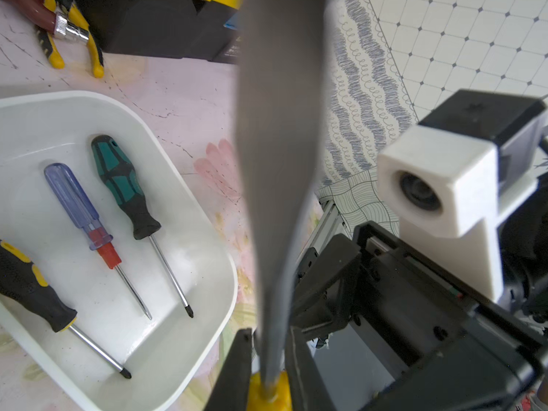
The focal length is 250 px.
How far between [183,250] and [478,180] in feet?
0.958

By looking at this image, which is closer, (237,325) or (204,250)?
(204,250)

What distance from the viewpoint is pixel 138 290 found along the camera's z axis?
0.847 ft

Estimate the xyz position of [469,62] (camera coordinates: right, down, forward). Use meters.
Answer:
(0.370, -0.254, 0.474)

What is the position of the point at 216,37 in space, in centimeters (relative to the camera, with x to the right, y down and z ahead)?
(-9.4, -25.4, 39.4)

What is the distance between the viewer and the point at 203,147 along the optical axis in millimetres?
392

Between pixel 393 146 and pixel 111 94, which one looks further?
pixel 111 94

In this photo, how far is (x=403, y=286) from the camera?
0.132m

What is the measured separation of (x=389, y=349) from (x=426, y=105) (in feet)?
1.773

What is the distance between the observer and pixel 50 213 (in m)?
0.219

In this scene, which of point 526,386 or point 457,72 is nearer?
point 526,386

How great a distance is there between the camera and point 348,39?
0.547m

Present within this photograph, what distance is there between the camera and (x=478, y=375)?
0.095 metres

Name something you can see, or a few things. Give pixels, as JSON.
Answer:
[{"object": "yellow-handled screwdriver", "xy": [278, 142]}]

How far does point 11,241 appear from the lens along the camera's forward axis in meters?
0.195

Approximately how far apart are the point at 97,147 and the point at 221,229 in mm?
185

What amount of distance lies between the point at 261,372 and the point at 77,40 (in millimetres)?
358

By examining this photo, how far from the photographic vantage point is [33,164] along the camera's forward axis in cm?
21.9
